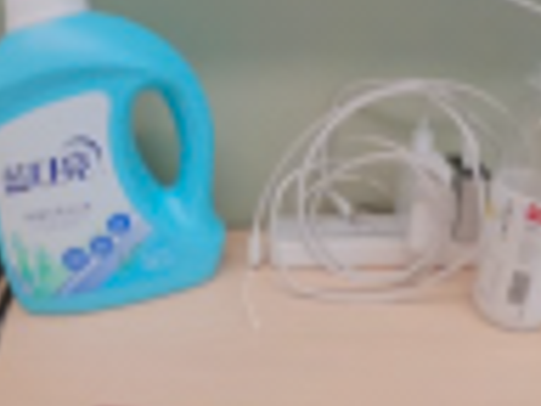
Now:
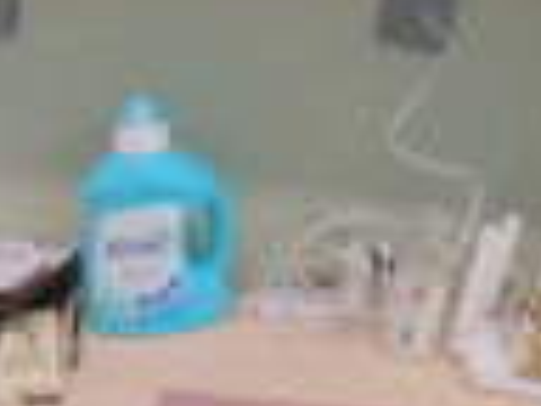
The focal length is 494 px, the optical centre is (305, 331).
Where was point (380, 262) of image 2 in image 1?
[464, 166]
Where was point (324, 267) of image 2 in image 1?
[372, 179]
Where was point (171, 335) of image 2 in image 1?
[131, 307]
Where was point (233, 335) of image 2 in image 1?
[228, 300]
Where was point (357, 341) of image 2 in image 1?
[435, 299]
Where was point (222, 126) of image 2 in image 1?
out of view
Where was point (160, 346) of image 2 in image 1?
[111, 327]
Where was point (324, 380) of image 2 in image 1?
[377, 375]
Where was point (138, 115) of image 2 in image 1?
out of view
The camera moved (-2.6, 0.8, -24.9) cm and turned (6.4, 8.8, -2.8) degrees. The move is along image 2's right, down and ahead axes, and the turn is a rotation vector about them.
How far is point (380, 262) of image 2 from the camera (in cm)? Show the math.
Same point in image 1: (464, 166)
Lens distortion: too large to triangulate
Estimated depth ≈ 63.5 cm
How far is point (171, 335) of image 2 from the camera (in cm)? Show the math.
Same point in image 1: (131, 307)
Lens distortion: too large to triangulate
Estimated depth ≈ 59.2 cm
